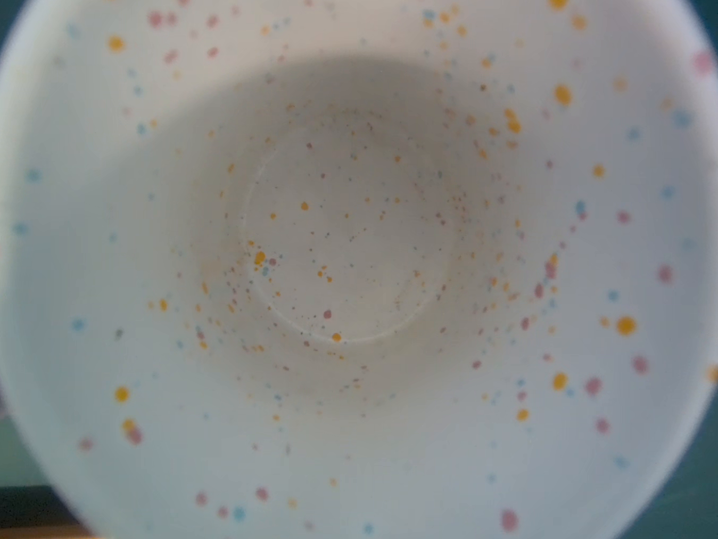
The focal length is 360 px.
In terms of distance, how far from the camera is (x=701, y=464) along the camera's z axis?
171 millimetres

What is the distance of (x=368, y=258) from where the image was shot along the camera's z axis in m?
0.12

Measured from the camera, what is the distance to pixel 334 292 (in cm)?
12.5

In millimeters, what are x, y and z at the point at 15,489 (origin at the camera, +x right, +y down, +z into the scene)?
(-147, 88, 149)

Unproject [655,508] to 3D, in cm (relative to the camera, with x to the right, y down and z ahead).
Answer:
(13.5, 10.2, 17.3)

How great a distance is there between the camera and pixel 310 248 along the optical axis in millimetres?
122

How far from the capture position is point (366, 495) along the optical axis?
0.06 meters

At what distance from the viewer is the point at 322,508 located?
0.175ft

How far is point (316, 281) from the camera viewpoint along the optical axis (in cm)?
12.4

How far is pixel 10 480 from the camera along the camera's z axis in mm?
149

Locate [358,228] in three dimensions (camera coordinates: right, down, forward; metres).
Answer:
(0.000, -0.013, 0.124)

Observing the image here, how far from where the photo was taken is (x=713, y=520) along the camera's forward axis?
6.94 inches
